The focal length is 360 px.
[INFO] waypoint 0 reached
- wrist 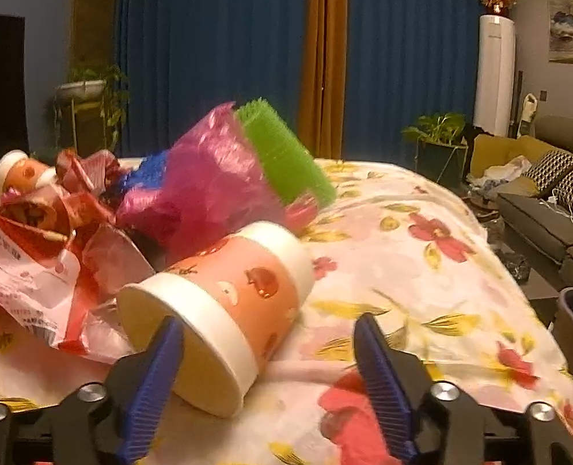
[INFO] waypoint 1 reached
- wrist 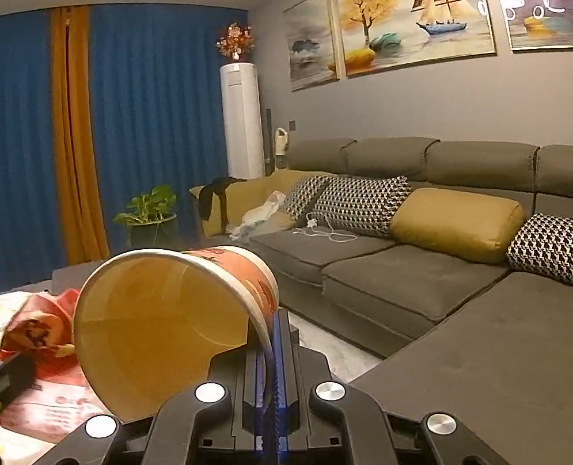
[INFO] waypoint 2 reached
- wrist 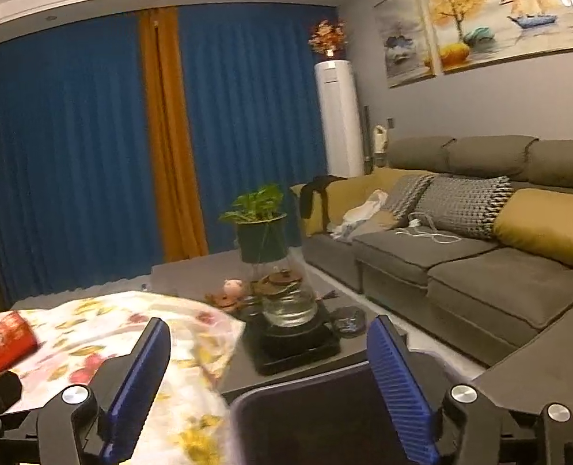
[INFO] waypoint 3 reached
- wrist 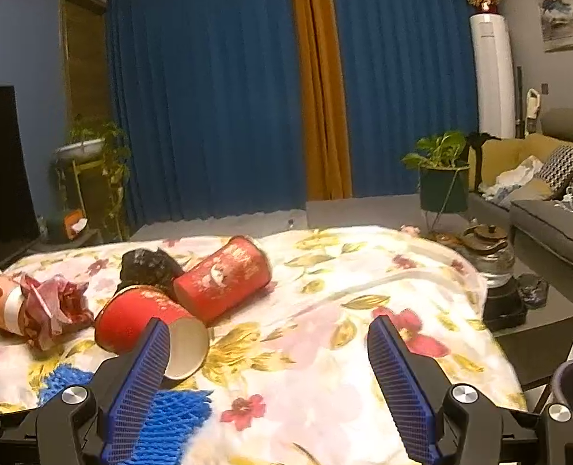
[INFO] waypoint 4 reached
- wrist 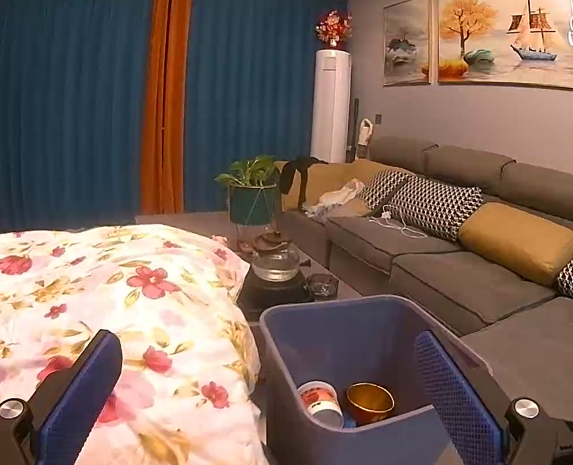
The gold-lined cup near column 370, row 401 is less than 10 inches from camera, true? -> Nope.
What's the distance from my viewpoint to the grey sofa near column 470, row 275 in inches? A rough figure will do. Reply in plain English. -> 53 inches.
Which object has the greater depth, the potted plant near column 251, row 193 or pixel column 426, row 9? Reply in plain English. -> Pixel column 426, row 9 is further away.
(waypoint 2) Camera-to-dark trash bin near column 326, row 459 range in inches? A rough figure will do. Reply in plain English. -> Maybe 13 inches.
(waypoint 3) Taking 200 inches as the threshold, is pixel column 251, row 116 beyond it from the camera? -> Nope.
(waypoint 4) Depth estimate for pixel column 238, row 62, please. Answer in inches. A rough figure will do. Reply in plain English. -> Pixel column 238, row 62 sits about 120 inches away.
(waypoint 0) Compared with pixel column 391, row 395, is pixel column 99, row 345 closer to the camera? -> Nope.
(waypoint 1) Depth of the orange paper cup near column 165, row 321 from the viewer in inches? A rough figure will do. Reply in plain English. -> I'd say 5 inches.
